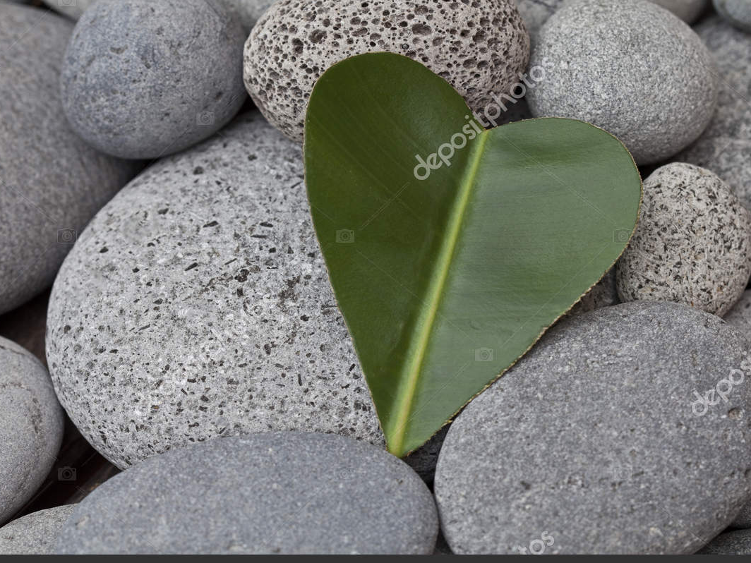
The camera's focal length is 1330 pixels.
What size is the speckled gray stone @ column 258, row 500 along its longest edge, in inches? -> 2.9
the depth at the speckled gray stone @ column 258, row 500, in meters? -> 0.272
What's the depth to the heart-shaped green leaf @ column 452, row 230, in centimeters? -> 29.7
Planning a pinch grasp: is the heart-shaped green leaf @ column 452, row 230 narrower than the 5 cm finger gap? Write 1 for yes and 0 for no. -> 0
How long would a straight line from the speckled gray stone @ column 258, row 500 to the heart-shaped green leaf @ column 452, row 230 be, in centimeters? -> 7.3
